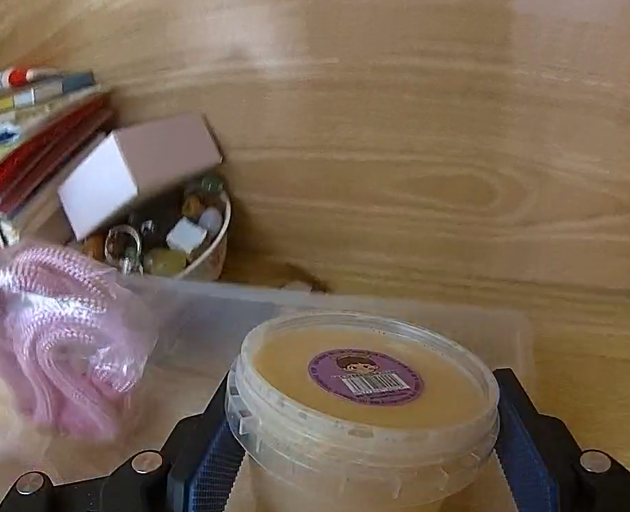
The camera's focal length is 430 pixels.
Checking point column 28, row 72 against point column 517, row 351, the farther from the camera turns out to be point column 28, row 72.
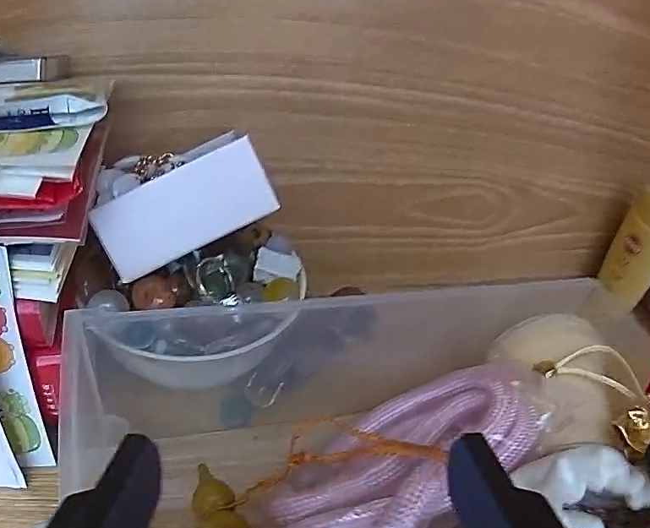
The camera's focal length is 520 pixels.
Checking point column 228, row 285 against point column 554, row 100, the farther from the camera turns out to be point column 554, row 100.
